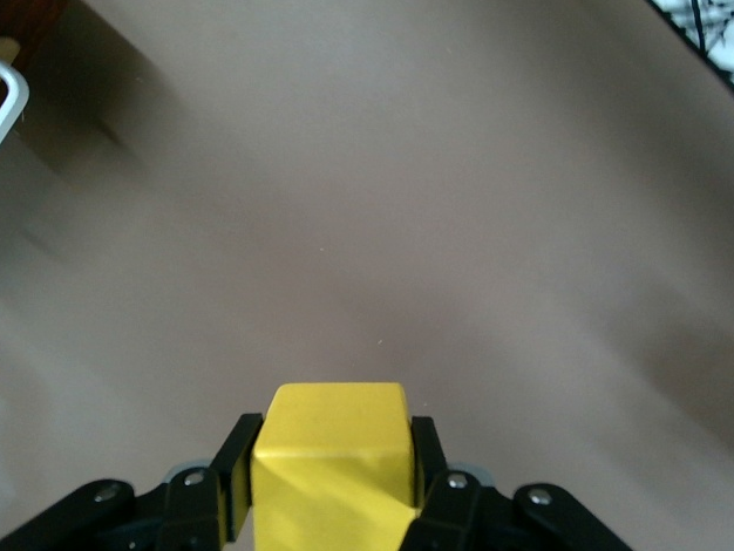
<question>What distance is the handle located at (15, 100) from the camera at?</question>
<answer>0.381m or so.</answer>
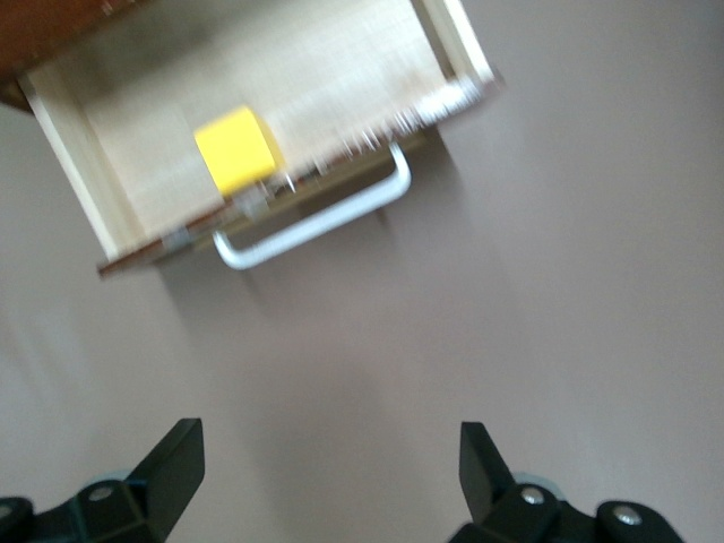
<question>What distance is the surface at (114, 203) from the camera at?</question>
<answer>0.361m or so.</answer>
